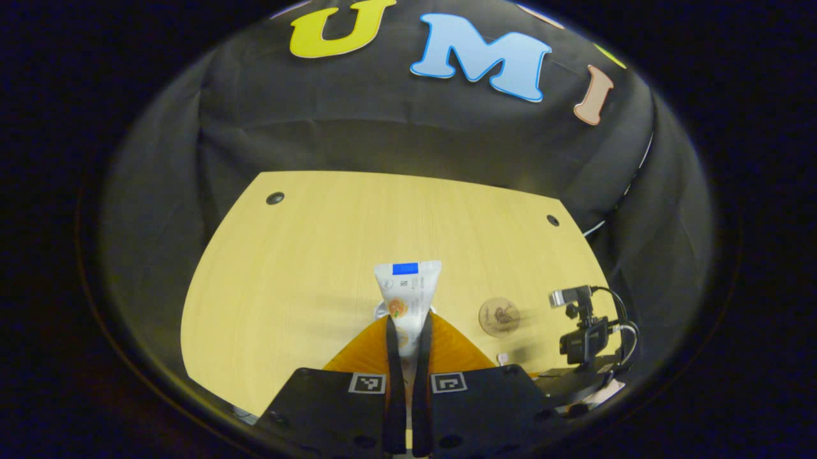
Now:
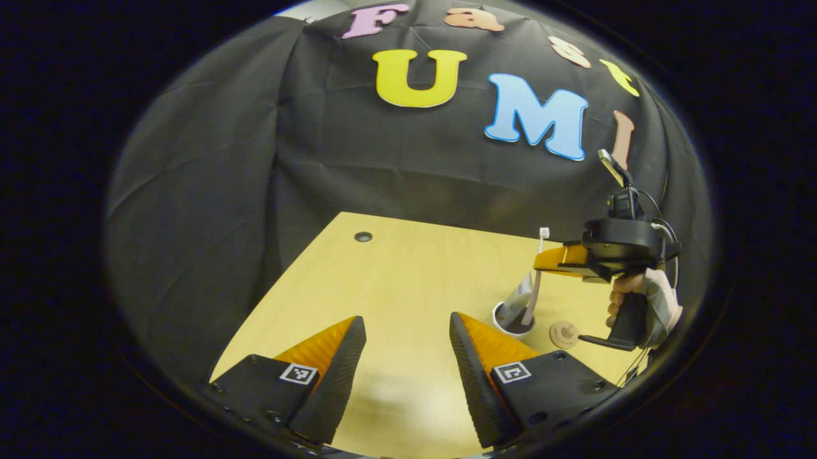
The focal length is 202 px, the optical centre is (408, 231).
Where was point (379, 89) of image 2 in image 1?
[292, 48]
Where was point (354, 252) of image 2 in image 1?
[264, 218]
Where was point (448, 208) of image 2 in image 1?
[371, 155]
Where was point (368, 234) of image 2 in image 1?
[281, 194]
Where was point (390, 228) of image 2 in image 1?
[304, 184]
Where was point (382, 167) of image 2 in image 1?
[297, 120]
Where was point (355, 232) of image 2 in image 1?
[268, 194]
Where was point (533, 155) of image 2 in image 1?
[474, 92]
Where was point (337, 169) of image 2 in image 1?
[256, 131]
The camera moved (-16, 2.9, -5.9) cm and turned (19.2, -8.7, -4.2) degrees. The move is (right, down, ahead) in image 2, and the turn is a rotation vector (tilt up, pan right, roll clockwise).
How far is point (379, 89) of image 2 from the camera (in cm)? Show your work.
Same point in image 1: (292, 48)
Lens distortion: too large to triangulate
Estimated depth ≈ 60.2 cm
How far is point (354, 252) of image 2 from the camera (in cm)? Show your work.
Same point in image 1: (264, 218)
Lens distortion: too large to triangulate
Estimated depth ≈ 52.9 cm
